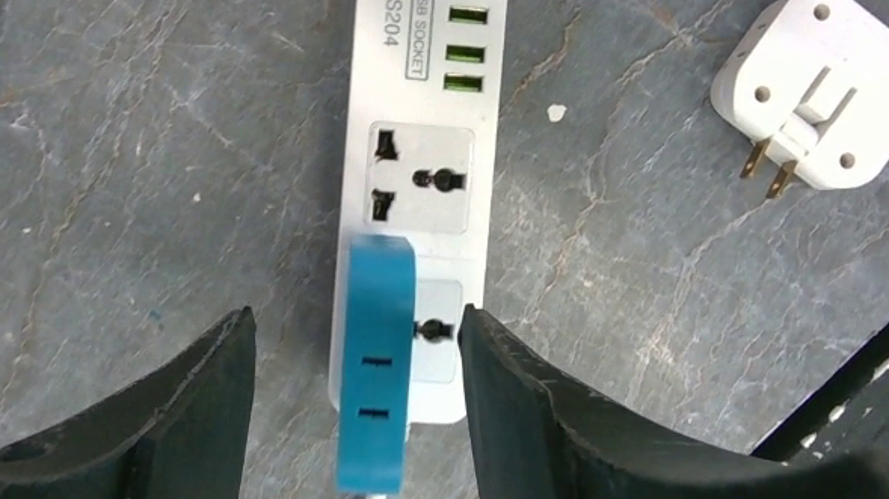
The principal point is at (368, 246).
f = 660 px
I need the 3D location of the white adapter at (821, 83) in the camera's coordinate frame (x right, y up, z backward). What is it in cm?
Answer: (16.2, 5.8, -23.1)
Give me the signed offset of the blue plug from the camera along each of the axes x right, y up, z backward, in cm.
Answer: (0.3, -0.3, -16.0)
